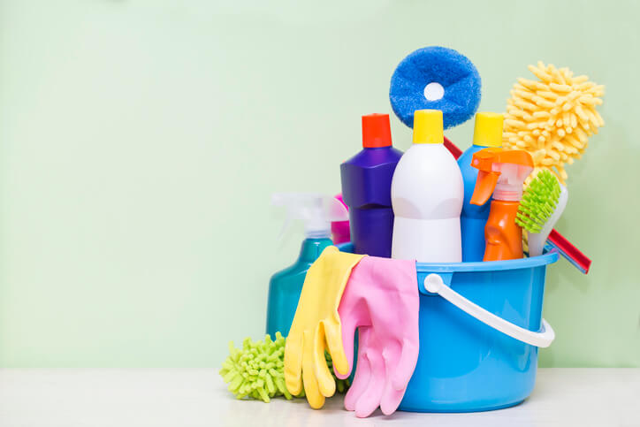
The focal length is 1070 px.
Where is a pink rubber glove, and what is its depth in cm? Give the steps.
Pixel: (380, 332)
Endpoints: (368, 415), (385, 258)
Size in pixels = √((385 − 368)² + (415 − 258)²) = 158 px
Physical size ≈ 21.2 cm
Depth = focal length × physical size ÷ size in pixels = 1070 × 21.2 ÷ 158 = 143.6 cm
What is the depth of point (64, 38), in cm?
175.8
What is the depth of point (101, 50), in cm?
176.3
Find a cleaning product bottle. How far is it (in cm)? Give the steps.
Pixel: (428, 196)
Endpoints: (428, 110), (428, 262)
Size in pixels = 262 − 110 = 152 px
Physical size ≈ 20.6 cm
Depth = focal length × physical size ÷ size in pixels = 1070 × 20.6 ÷ 152 = 145.0 cm
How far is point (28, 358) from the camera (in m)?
1.778
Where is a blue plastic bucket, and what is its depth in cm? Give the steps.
Pixel: (474, 341)
Endpoints: (440, 410), (514, 260)
Size in pixels = √((514 − 440)² + (410 − 260)²) = 167 px
Physical size ≈ 22.6 cm
Depth = focal length × physical size ÷ size in pixels = 1070 × 22.6 ÷ 167 = 144.8 cm
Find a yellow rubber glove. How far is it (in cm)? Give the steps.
Pixel: (318, 329)
Endpoints: (309, 405), (332, 246)
Size in pixels = √((332 − 309)² + (405 − 246)²) = 161 px
Physical size ≈ 22.0 cm
Depth = focal length × physical size ÷ size in pixels = 1070 × 22.0 ÷ 161 = 146.2 cm
